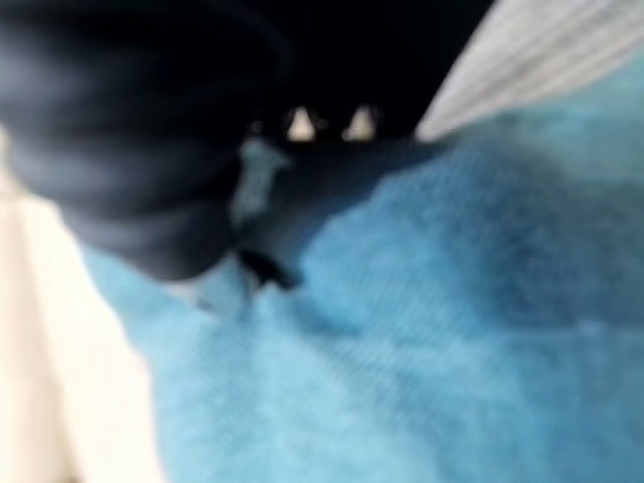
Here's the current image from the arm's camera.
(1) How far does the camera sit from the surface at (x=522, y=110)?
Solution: 114 millimeters
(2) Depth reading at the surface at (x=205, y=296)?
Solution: 99 millimeters
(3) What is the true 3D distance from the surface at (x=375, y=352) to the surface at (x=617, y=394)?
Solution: 62 millimeters
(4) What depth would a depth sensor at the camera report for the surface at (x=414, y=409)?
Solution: 97 millimeters
